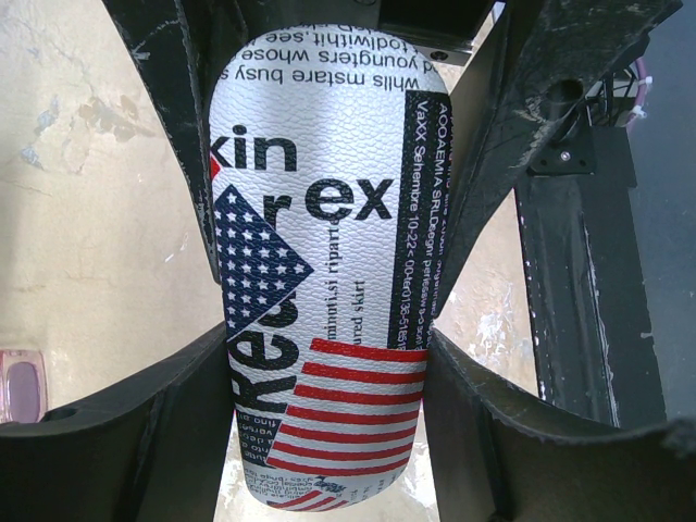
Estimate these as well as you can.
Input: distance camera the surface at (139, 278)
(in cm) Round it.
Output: Roughly 37 centimetres
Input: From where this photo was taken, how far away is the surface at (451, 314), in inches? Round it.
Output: Roughly 15 inches
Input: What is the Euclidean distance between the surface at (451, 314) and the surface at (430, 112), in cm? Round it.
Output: Roughly 30 centimetres
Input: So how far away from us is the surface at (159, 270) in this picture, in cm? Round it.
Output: Roughly 37 centimetres
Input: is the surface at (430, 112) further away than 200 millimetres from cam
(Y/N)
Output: N
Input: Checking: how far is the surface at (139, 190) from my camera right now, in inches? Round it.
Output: Roughly 15 inches
